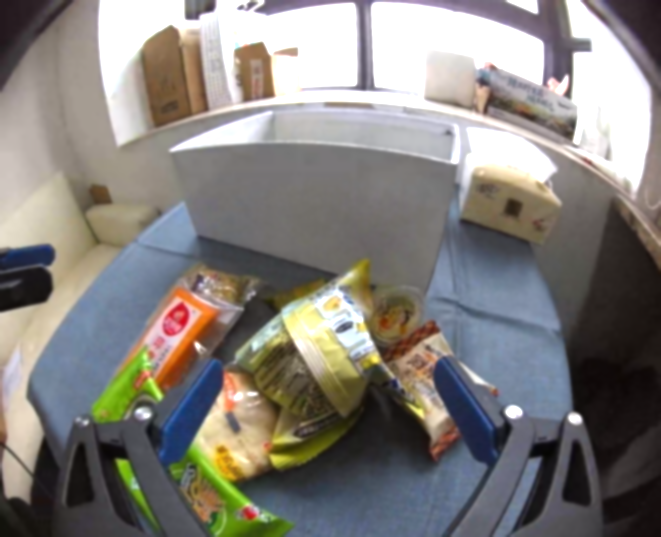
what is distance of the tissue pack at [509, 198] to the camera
About 24.1cm.

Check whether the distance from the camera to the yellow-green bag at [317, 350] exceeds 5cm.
Yes.

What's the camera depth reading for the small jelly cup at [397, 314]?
About 16.9cm.

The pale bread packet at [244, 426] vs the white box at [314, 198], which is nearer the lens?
The pale bread packet.

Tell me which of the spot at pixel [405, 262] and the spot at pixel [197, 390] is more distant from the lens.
The spot at pixel [405, 262].

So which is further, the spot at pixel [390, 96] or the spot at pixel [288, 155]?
The spot at pixel [390, 96].

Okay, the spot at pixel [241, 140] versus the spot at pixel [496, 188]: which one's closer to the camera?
The spot at pixel [496, 188].

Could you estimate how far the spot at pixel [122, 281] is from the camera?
About 24.7cm.

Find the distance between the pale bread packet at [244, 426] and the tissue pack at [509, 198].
About 35.3cm.

